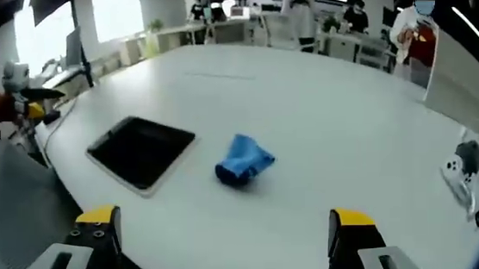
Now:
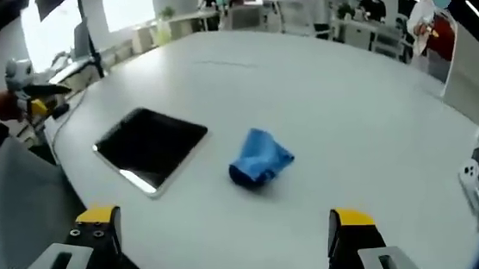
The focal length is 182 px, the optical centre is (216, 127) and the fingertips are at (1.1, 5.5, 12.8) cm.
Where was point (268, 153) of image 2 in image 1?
[252, 154]
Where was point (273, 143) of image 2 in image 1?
[256, 147]
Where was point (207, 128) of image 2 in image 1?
[194, 134]
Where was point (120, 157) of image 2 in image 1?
[112, 160]
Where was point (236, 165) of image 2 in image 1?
[222, 165]
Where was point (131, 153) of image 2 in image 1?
[123, 157]
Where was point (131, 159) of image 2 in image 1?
[123, 162]
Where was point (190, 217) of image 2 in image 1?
[181, 213]
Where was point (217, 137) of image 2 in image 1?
[205, 142]
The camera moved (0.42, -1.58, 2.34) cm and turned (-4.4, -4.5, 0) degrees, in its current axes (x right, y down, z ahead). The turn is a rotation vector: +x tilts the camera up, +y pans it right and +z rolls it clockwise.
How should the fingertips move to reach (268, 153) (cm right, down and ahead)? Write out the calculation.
In image 1: (252, 154)
Lens distortion: small
With the camera's turn undone = (252, 154) rotated by (4.4, 4.5, 0) degrees = (267, 140)
Disparity in y = 140 - 153 = -13 px
Pixels from centre = 140 - 127 = 13 px
Depth = (focal length * move down - pixels from centre * move ahead) / disparity = (182 * (-1.58) - 13 * 2.34) / (-13) = (-287.56 - 30.42) / (-13) = -317.98 / (-13) = 24.5 cm
Right of the camera ≈ 7.3 cm
Down from the camera ≈ 3.5 cm
From the fingertips = (right, down, depth) - fingertips = (7.3, 3.5, 24.5) - (1.1, 5.5, 12.8) = (6.2, -2.0, 11.7) cm
Would closing now pinch that exact spot? no
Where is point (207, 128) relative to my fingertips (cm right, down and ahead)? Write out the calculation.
In image 1: (194, 134)
Lens distortion: small
With the camera's turn undone = (194, 134) rotated by (4.4, 4.5, 0) degrees = (208, 120)
Disparity in y = 120 - 128 = -8 px, too small to triangulate
Estimated depth ≈ 33.5 cm
Right of the camera = (x - centre x) * depth / focal length = (207 - 216) * 33.5 / 182 = -1.7 cm
Down from the camera = (y - centre y) * depth / focal length = (128 - 127) * 33.5 / 182 = 0.2 cm
From the fingertips = (right, down, depth) - fingertips = (-1.7, 0.2, 33.5) - (1.1, 5.5, 12.8) = (-2.8, -5.3, 20.7) cm
Would closing now pinch that exact spot? no
